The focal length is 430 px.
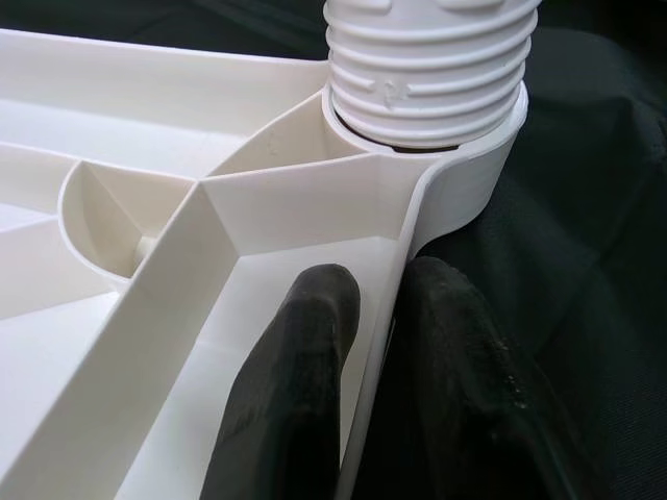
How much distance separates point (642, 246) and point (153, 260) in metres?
0.149

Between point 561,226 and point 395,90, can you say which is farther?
point 561,226

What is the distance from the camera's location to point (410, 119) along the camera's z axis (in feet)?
0.355

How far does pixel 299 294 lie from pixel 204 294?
0.072 meters

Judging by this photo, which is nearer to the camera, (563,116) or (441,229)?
(441,229)

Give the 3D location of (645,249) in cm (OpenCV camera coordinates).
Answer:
(9.8, 0.1, 13.5)

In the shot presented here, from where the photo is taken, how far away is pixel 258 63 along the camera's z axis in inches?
6.76

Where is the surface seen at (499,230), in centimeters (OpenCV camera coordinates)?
(5.6, -0.5, 14.7)

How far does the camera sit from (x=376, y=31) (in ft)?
0.312

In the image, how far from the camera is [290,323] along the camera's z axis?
0.224ft

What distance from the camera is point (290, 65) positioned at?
0.166 m

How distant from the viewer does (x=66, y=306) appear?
144 millimetres

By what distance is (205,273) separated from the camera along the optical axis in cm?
13.8

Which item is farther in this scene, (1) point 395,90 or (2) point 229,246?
(2) point 229,246

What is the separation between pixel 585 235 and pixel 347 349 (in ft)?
0.334

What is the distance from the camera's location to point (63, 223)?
0.133 meters

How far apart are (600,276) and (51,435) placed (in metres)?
0.151
